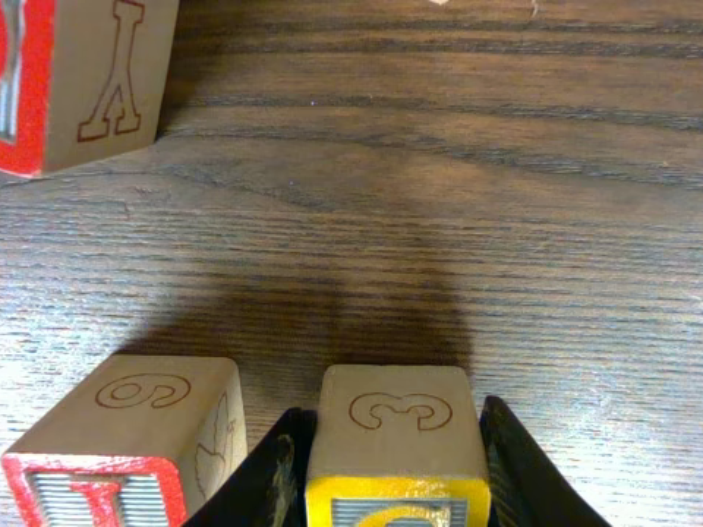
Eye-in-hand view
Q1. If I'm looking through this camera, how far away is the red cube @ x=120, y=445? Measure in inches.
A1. 3.2

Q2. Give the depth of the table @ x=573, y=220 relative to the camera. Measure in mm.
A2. 87

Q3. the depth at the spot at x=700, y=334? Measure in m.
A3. 0.093

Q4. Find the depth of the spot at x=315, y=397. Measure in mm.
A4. 108

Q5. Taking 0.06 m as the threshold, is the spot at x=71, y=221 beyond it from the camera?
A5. Yes

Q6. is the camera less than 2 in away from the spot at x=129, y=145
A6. No

